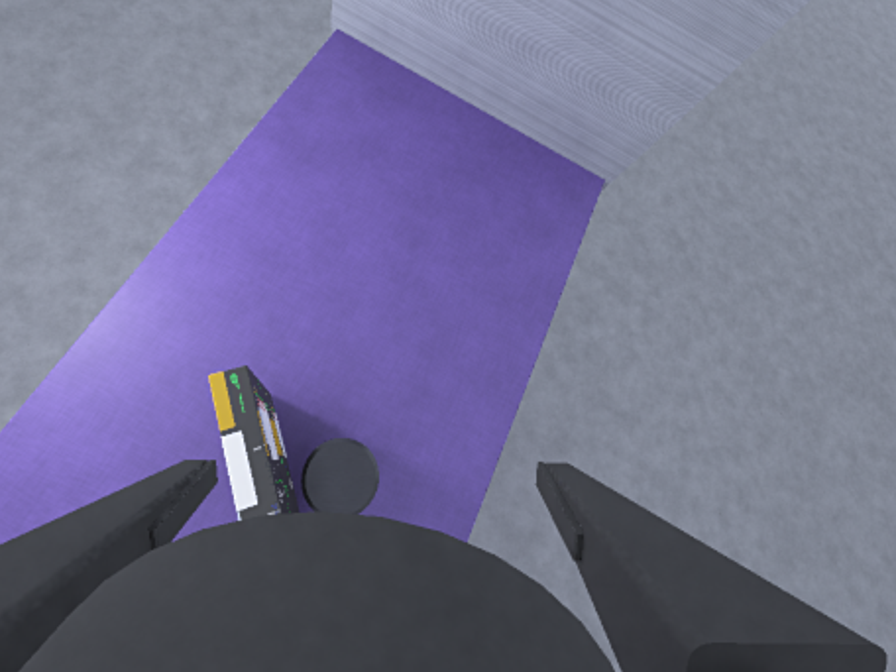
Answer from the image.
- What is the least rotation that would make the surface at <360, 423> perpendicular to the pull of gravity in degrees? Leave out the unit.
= 0
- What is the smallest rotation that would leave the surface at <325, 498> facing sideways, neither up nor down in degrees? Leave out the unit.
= 89
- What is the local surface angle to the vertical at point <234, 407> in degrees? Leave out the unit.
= 90
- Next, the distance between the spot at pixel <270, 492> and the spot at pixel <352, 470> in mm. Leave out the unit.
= 107
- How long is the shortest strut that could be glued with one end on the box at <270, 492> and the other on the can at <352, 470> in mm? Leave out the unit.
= 13
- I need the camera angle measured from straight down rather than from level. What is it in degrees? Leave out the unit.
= 22
